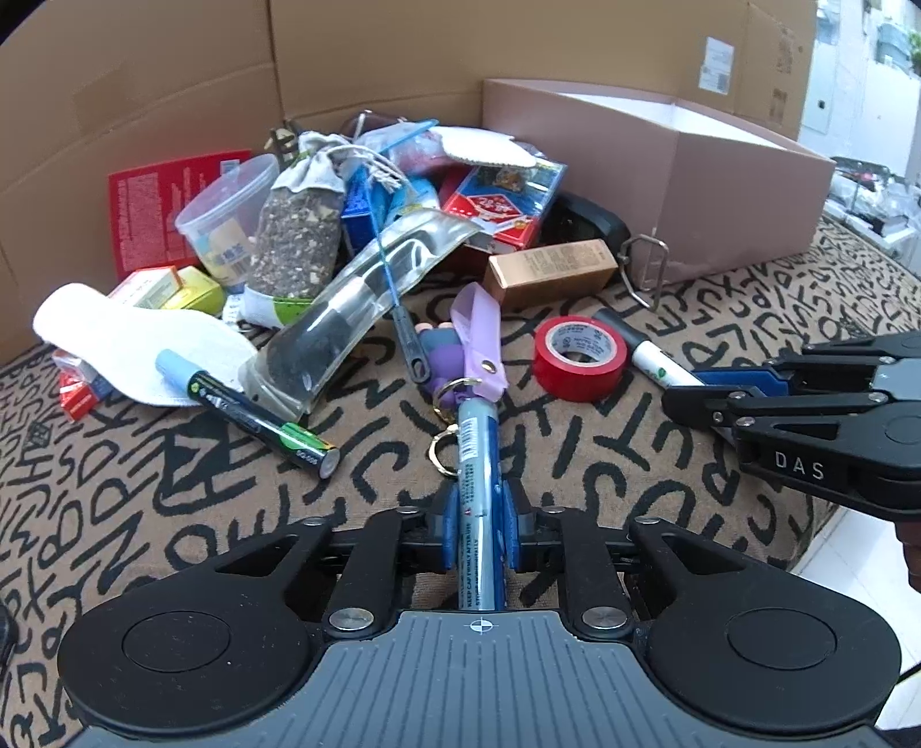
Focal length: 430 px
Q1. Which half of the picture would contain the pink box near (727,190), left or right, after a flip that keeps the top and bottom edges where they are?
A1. left

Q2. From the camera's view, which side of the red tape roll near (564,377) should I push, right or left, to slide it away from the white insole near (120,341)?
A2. left

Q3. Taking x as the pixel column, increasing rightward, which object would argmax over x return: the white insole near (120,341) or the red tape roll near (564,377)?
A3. the red tape roll

